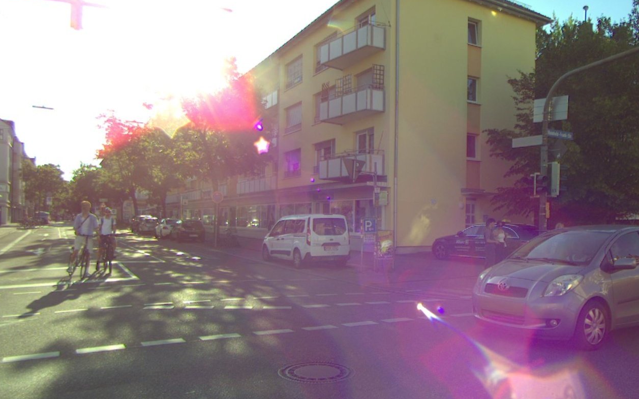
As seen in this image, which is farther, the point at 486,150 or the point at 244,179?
the point at 244,179

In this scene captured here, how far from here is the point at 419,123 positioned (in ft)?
75.4

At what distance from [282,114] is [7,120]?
61.3 metres

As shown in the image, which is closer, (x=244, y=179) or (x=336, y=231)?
(x=336, y=231)

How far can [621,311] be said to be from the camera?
6.23 meters

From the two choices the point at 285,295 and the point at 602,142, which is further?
the point at 602,142

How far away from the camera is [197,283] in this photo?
36.2 ft

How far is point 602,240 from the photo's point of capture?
7.73m

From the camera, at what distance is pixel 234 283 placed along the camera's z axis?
11.1m

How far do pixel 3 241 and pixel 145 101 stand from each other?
950 cm

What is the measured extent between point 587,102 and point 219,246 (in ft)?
58.2

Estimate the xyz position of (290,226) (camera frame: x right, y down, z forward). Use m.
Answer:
(-1.01, 0.93, 17.52)

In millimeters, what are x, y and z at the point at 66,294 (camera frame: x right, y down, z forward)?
(-4725, 1710, 9598)

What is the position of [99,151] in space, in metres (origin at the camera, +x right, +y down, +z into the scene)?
(-23.33, -4.86, 54.87)

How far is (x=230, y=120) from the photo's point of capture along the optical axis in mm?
25069

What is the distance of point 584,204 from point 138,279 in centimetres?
1775

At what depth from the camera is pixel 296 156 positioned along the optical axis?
102 ft

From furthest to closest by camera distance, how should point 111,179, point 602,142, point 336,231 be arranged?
point 111,179
point 602,142
point 336,231

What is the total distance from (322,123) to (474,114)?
26.7 ft

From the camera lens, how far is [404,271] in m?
14.3

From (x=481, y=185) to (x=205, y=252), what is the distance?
45.3ft

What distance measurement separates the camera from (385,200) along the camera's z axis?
22269 millimetres

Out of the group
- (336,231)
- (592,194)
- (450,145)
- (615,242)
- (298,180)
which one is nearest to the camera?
(615,242)
